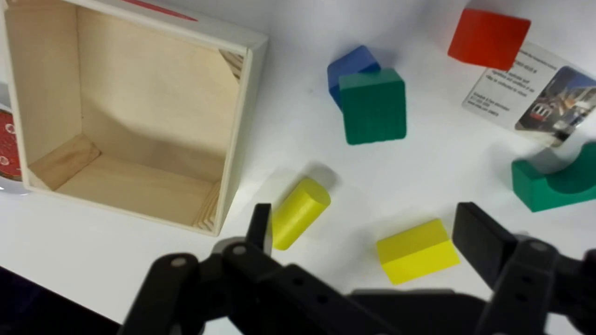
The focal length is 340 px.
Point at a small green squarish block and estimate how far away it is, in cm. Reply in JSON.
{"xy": [373, 91], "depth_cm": 15.7}
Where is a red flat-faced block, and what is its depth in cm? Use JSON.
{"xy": [489, 36], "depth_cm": 19.5}
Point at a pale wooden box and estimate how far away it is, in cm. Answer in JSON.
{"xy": [135, 72], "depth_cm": 24.9}
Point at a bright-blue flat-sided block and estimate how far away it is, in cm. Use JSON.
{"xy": [359, 62], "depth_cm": 19.5}
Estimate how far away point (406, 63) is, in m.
0.233
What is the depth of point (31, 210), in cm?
32.5
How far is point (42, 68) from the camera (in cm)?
21.7
